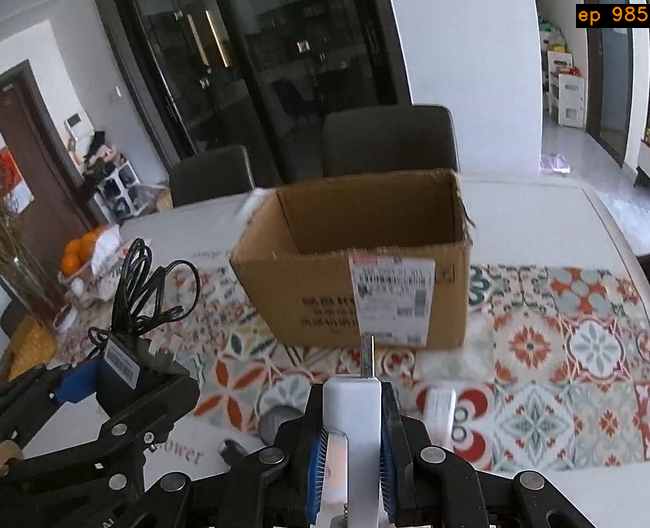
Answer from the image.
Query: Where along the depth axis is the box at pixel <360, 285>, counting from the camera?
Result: 0.30 metres
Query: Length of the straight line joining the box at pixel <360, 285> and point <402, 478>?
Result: 0.24 metres
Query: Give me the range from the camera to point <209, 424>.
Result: 0.36 metres
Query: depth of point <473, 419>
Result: 0.27 metres
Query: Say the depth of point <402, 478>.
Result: 0.06 metres
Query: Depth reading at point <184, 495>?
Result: 0.06 metres
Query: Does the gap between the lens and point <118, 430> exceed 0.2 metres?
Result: No
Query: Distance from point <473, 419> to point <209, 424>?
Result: 0.31 metres
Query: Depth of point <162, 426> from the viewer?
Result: 0.11 metres
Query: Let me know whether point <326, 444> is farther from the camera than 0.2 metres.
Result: No
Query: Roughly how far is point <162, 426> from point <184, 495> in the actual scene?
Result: 0.06 metres
